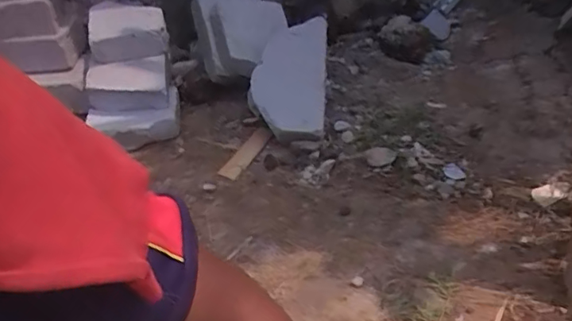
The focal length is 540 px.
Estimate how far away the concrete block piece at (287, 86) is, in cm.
142.8
